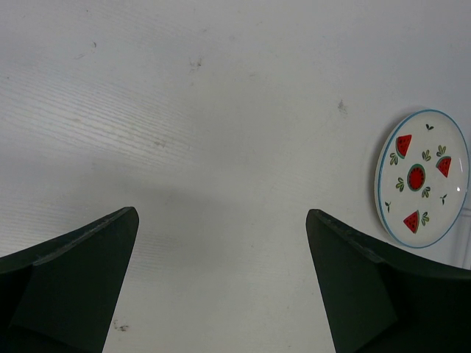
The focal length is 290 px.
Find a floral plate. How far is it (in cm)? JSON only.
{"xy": [422, 168], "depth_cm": 42.9}
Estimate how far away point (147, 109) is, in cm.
27.0
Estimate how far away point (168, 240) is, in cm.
28.9
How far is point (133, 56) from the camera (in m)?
0.261
